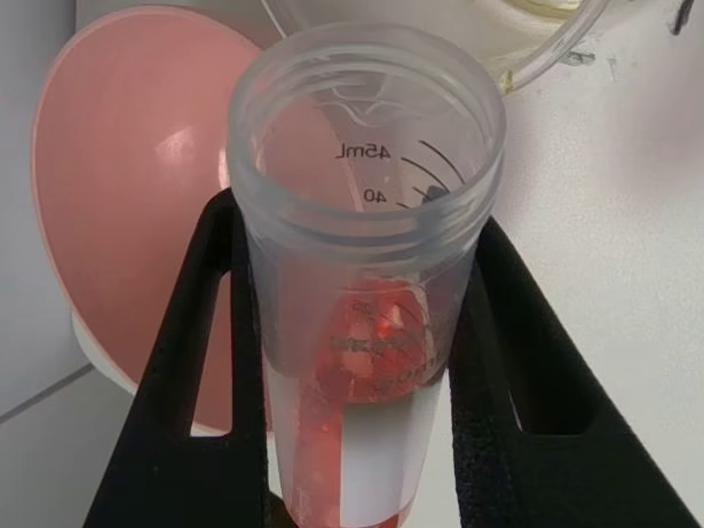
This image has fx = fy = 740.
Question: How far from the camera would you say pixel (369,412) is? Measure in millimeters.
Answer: 117 mm.

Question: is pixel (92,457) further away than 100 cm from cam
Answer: Nope.

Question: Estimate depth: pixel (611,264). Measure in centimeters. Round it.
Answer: 25 cm.

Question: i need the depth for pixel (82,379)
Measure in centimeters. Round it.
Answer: 45 cm.

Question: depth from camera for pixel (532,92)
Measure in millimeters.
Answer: 247 mm.

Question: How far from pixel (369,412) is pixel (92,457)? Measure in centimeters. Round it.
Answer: 42 cm.

